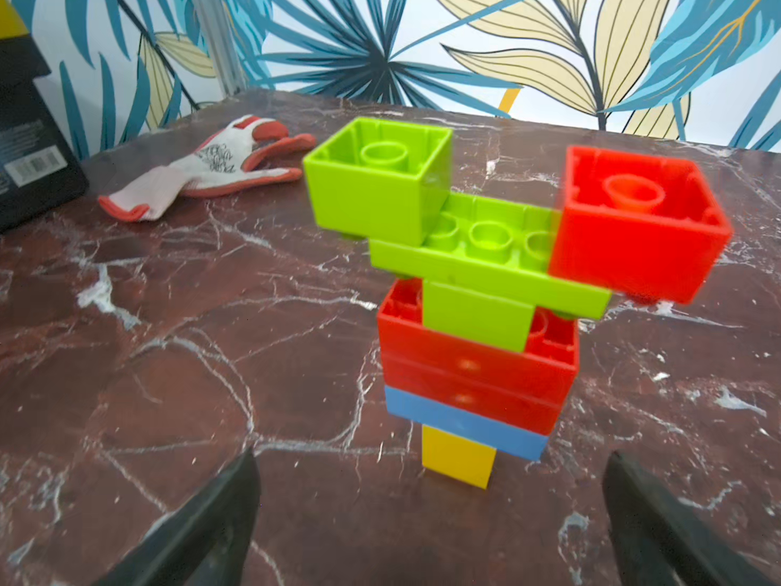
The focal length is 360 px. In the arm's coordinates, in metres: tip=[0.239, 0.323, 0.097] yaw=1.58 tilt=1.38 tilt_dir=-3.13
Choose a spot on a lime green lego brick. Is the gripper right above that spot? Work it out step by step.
Lime green lego brick: pixel (376, 202)
Going straight down, the gripper lands at: (431, 574)
Gap right in the image ≈ -0.015 m
Gap up in the image ≈ 0.036 m
Image right, in the arm's axes = (cos(yaw), sin(yaw)) = (cos(1.58), sin(1.58)) = (-0.009, 1.000)
Image up, in the arm's axes = (-sin(yaw), cos(yaw)) = (-1.000, -0.009)
Move = gap right × image right + gap up × image up = -0.015 × (-0.009, 1.000) + 0.036 × (-1.000, -0.009) = (-0.036, -0.015) m
New position = tip + move = (0.239, 0.323) + (-0.036, -0.015) = (0.203, 0.308) m
Length of the move = √((-0.036)² + (-0.015)²) = 0.039 m
Lined up (within 0.02 m)? 0.039 ≥ 0.02, so no
